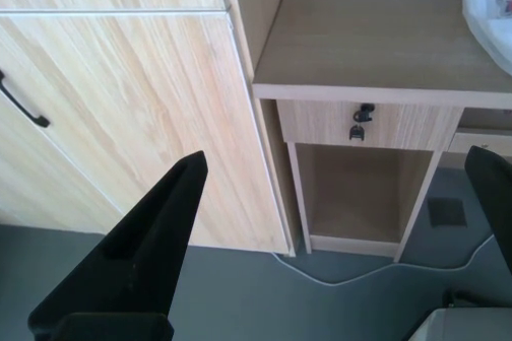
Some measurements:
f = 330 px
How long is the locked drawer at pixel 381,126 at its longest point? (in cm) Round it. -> Maybe 30 cm.
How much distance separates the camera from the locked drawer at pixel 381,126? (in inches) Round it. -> Estimated at 22 in.
